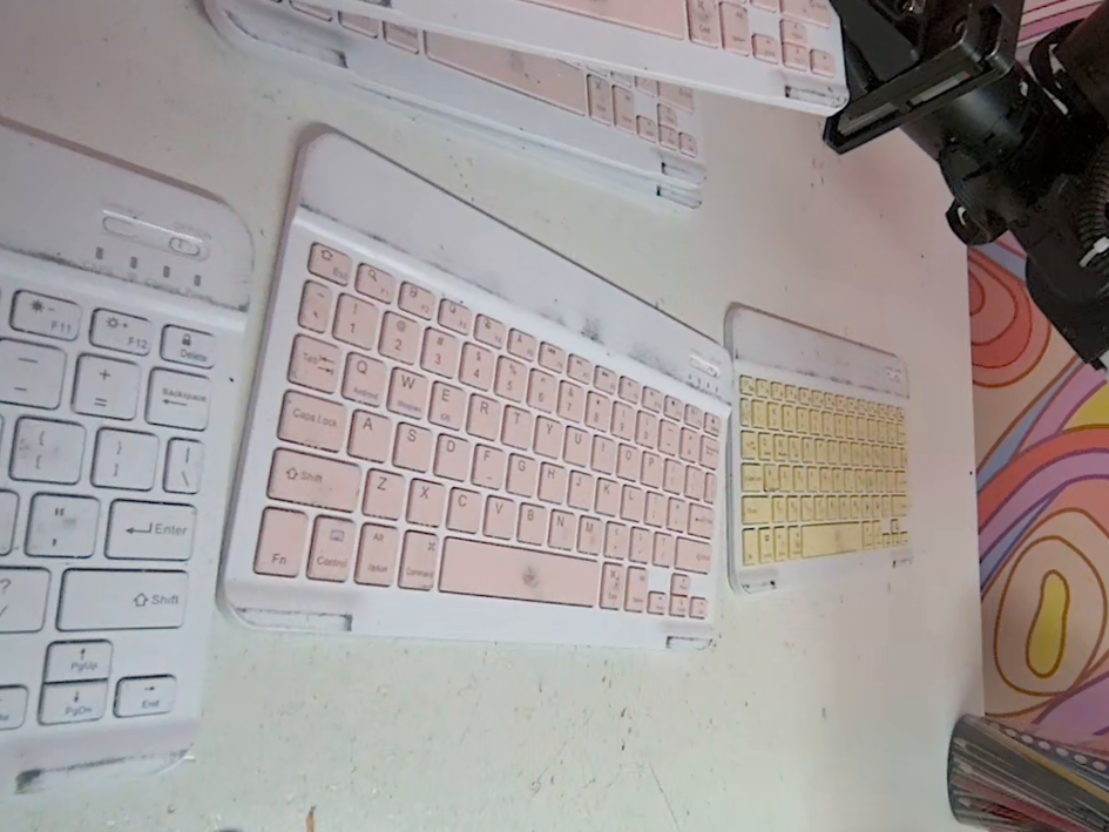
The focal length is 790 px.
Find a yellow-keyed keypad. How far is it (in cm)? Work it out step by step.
Pixel: (818, 441)
Edges: (820, 389), (824, 556)
Size in the image = √((824 − 820)² + (556 − 389)²) = 167 px
True size ≈ 10.0 cm
Distance from the camera = focal length × true size ÷ size in the image = 790 × 10.0 ÷ 167 = 47.3 cm
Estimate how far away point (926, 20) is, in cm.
36.6
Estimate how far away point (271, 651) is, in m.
0.24
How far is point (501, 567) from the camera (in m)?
0.30
